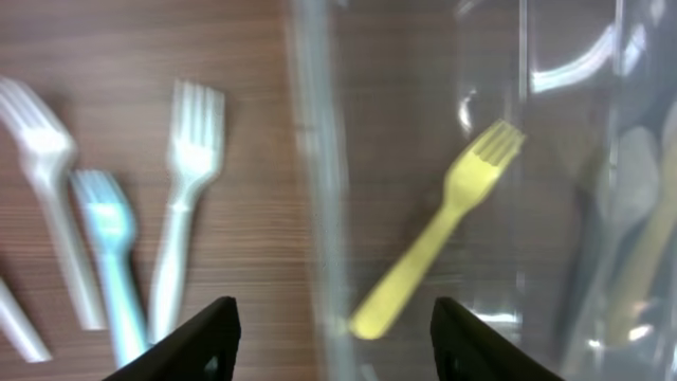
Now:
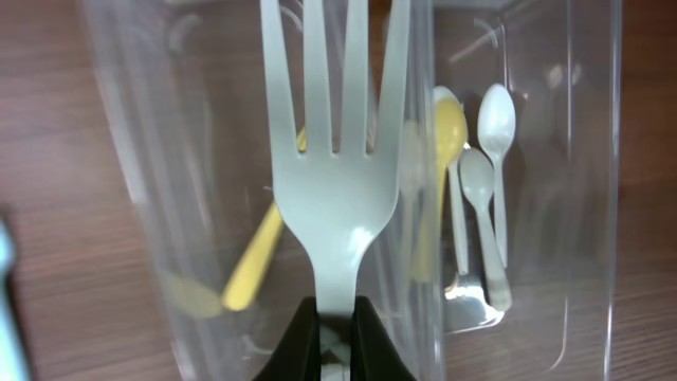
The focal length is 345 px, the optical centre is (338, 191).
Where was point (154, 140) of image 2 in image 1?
[298, 116]
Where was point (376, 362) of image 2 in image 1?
on the gripper
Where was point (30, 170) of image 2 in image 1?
[157, 140]
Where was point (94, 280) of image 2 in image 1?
[211, 276]
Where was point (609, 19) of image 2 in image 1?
out of view
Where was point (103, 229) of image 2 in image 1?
[226, 218]
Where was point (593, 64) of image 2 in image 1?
out of view
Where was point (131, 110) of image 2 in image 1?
[275, 76]
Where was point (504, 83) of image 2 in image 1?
out of view
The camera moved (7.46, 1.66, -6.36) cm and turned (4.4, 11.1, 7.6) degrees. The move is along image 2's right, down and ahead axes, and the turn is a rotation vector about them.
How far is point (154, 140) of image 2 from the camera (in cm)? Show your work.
In image 1: (298, 116)
Lens distortion: small
With the camera's turn undone = (298, 116) rotated by (-4.4, -11.1, -7.6) degrees = (221, 151)
Parallax in x = 221 - 154 = 67 px
Pixels from centre = 221 - 338 = -117 px
Depth = (focal length × move right - pixels from centre × move ahead) / parallax = (345 × 7.46 - (-117) × (-6.36)) / 67 = (2573.7 - 744.12) / 67 = 1829.58 / 67 = 27.3 cm
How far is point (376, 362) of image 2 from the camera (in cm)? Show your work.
In image 1: it moves with the camera, so can't triangulate
Estimated depth ≈ 6.0 cm
